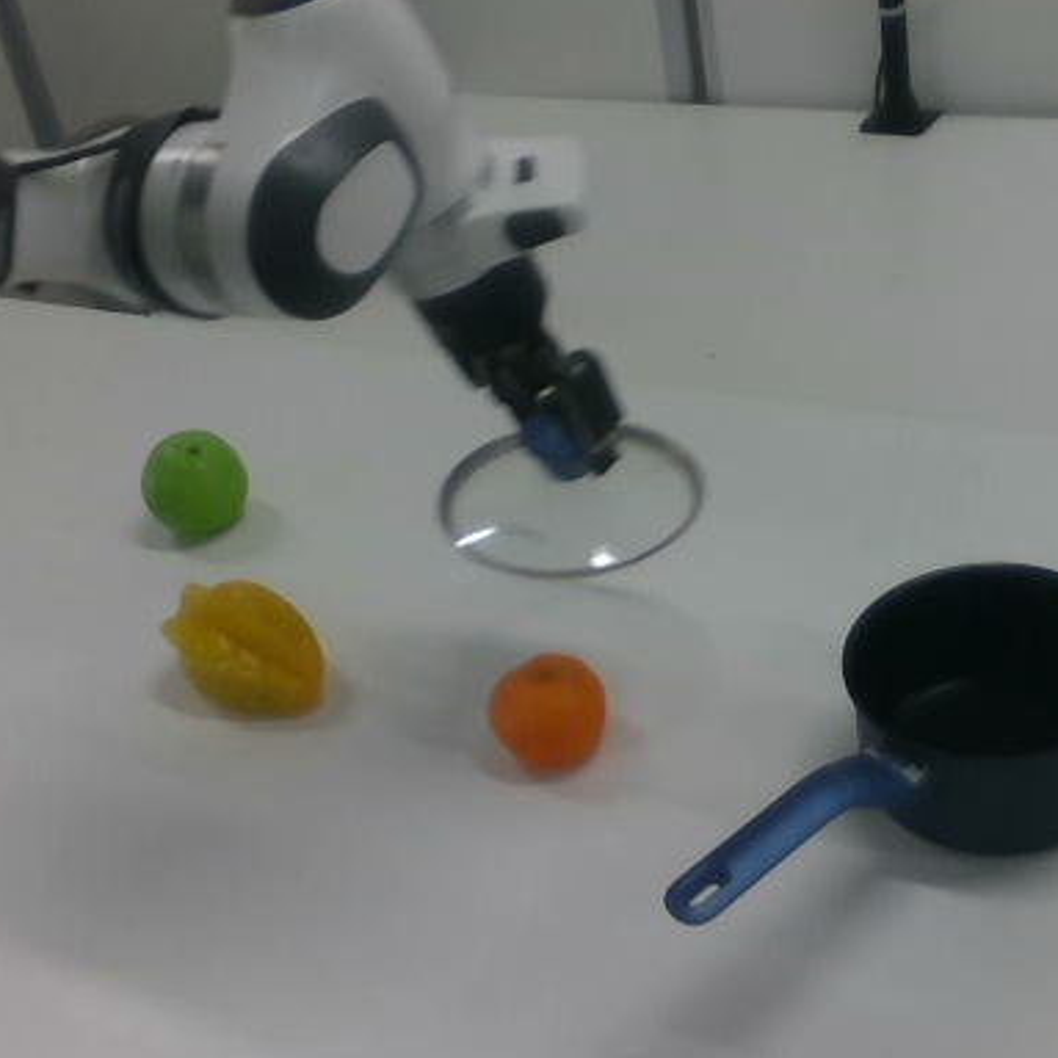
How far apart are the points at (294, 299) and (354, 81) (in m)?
0.11
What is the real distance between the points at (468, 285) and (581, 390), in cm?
8.8
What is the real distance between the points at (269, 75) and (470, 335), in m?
0.20
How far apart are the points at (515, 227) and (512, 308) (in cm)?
6.1
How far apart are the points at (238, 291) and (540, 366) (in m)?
0.21
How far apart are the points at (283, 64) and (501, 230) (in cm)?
15.0
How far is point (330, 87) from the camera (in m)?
0.80
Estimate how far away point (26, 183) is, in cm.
79.0
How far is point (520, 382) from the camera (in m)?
0.98
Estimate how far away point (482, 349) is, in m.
0.95
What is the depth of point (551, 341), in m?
0.96
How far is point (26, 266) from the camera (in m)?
0.80
